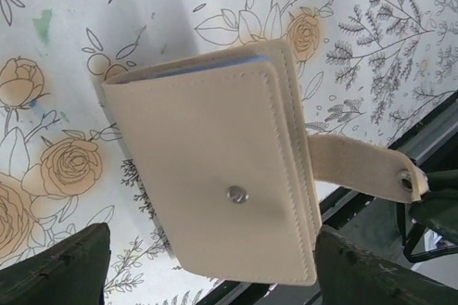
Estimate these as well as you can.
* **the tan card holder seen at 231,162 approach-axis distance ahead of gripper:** 2.5 centimeters
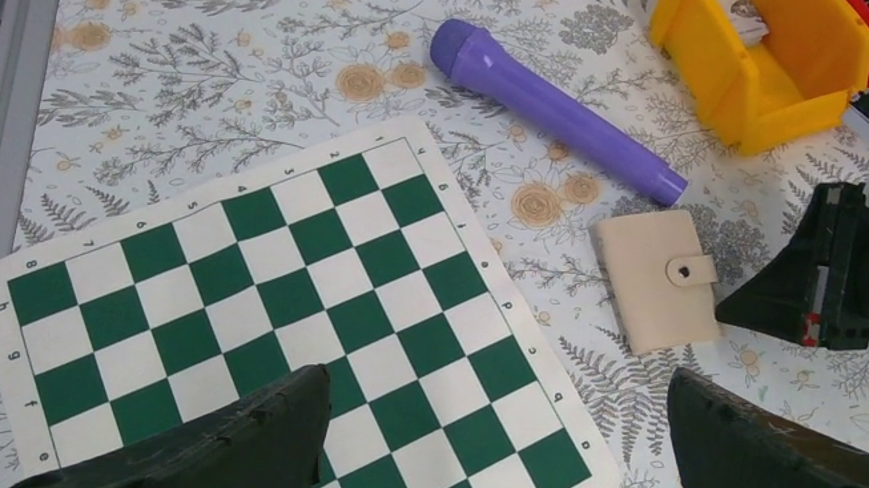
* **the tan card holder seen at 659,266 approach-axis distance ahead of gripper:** 21.3 centimeters
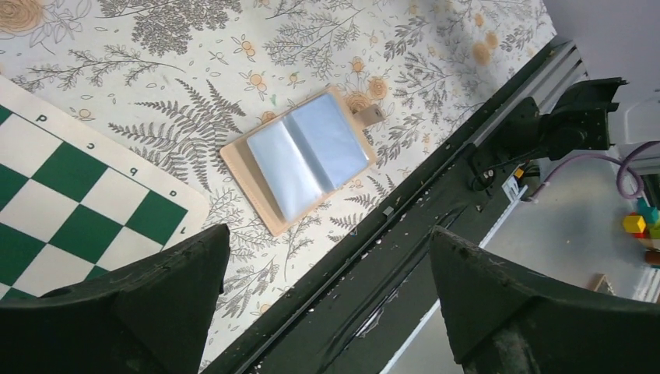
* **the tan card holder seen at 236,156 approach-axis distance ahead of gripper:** 15.5 centimeters
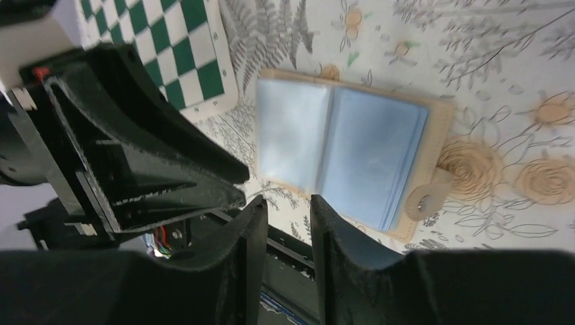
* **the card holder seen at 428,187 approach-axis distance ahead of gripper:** 1.3 centimeters
